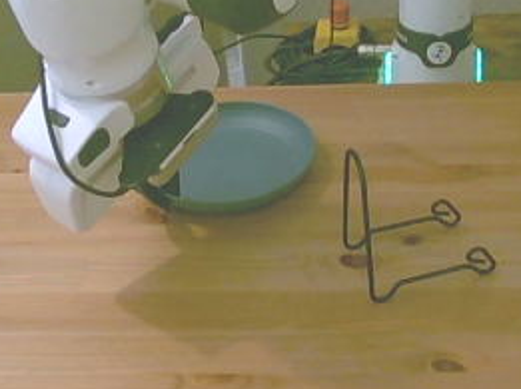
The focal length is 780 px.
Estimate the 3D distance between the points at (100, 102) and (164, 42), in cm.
10.3
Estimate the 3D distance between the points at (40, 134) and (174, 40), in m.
0.14
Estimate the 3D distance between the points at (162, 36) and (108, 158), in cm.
11.1
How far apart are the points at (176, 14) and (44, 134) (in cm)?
15.5
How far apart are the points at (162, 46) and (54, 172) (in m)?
0.14
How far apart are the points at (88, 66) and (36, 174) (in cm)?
11.0
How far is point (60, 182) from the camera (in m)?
0.60
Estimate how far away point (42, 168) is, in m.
0.61
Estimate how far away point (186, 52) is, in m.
0.68
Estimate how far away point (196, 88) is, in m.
0.71
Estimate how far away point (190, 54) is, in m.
0.68
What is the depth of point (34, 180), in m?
0.62
